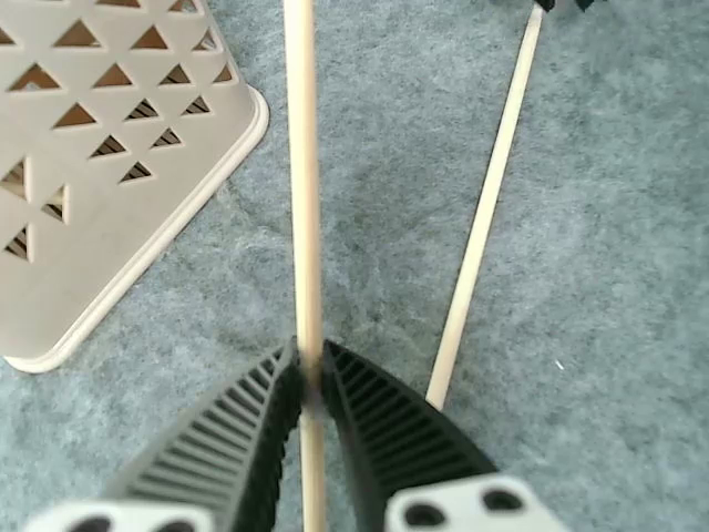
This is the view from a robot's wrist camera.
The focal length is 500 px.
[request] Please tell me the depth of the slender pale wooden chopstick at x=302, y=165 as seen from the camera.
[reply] Around 10.1 centimetres.
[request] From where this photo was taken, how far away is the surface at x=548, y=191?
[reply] Around 16.4 centimetres.
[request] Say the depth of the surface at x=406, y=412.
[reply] Around 9.6 centimetres.
